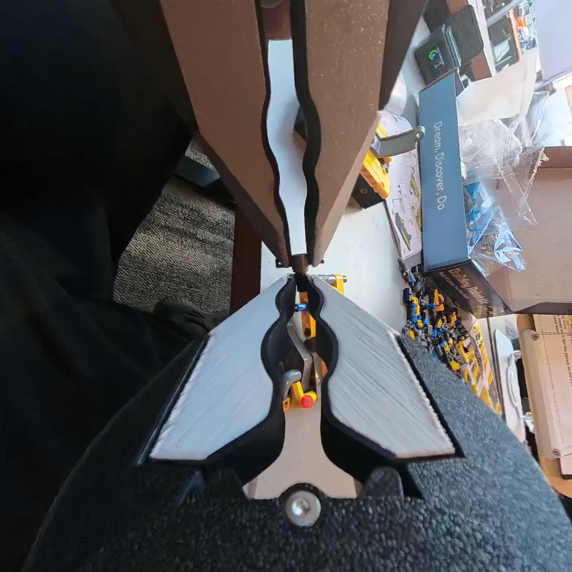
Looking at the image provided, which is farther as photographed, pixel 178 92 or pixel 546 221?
pixel 546 221

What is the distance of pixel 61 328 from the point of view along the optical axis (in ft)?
0.669

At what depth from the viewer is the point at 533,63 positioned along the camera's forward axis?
0.351 metres

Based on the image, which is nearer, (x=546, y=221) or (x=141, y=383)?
(x=141, y=383)

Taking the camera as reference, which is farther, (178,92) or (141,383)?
(141,383)

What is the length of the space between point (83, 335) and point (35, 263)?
0.205 ft

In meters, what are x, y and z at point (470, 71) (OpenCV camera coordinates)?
(0.445, -0.509, 0.760)

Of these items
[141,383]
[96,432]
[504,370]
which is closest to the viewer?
[96,432]

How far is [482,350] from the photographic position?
1.720ft

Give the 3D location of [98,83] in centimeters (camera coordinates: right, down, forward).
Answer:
(-16.3, -17.5, 30.0)

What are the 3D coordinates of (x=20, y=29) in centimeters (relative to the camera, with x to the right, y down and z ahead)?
(-18.5, -17.8, 24.7)

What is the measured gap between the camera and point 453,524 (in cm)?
4.5

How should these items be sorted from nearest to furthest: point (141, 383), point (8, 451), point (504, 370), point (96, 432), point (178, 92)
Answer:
point (178, 92) → point (8, 451) → point (96, 432) → point (141, 383) → point (504, 370)

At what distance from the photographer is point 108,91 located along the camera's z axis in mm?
310

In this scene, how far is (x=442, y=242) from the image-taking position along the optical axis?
385mm

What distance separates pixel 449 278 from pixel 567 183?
41.5cm

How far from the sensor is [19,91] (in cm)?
25.4

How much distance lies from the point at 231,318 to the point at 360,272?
203 mm

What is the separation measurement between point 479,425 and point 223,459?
0.057 m

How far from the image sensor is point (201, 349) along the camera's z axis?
3.63 inches

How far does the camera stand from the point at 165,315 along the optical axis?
0.764 m

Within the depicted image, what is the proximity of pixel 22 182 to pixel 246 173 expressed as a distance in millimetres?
291

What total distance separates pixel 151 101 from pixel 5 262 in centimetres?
22.8
